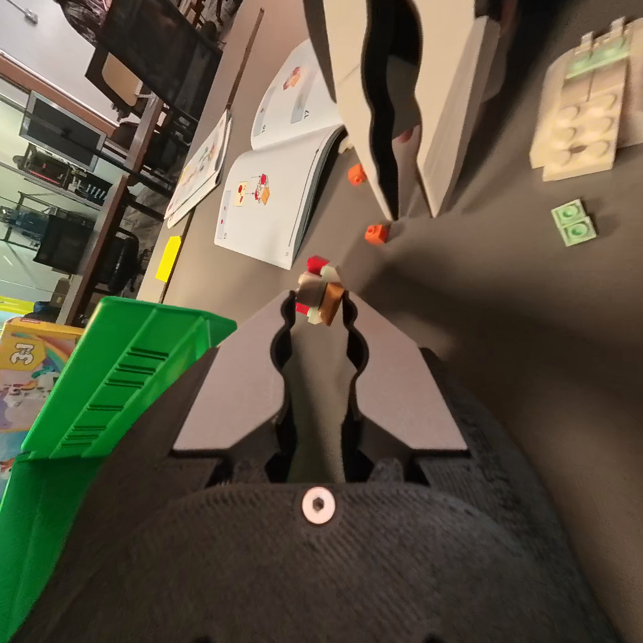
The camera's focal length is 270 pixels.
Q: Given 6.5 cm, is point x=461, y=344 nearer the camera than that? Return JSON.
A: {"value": false}
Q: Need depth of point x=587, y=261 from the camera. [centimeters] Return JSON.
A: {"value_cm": 9.7}
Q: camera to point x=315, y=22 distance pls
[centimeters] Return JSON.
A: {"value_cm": 12.9}
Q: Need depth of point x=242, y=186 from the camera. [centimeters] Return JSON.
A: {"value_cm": 28.9}
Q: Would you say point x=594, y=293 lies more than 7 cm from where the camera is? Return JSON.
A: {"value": true}
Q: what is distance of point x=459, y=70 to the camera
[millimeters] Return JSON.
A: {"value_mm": 95}
